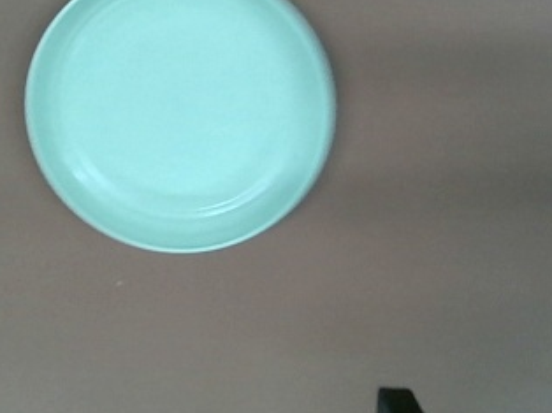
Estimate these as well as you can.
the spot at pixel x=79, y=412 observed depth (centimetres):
56.5
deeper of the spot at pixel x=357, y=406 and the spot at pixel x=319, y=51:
spot at pixel x=357, y=406
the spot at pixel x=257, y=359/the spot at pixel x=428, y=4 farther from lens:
spot at pixel x=257, y=359
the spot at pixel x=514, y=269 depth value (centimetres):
52.7
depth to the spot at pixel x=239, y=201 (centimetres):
48.3
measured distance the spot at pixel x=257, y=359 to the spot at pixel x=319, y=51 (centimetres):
25.4
